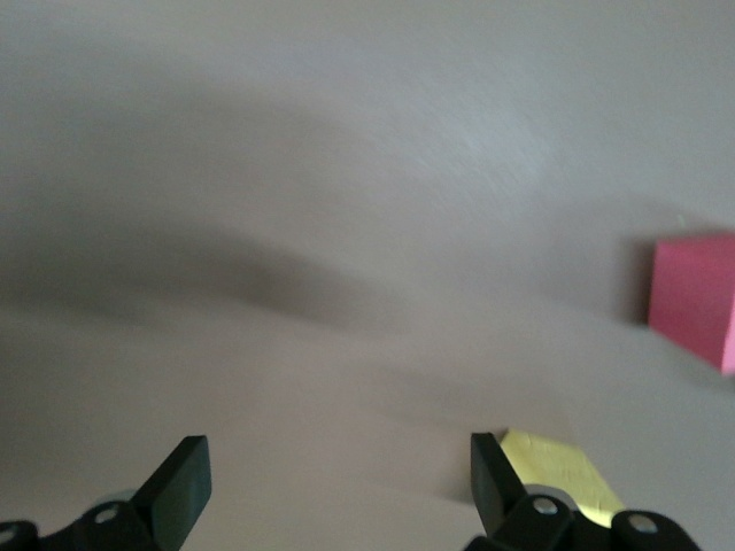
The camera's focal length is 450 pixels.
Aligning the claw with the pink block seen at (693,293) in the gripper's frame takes one hundred ninety-six millimetres to the right and forty millimetres up.
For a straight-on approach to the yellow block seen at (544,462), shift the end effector one hundred twenty-eight millimetres to the right and seventy-seven millimetres down.
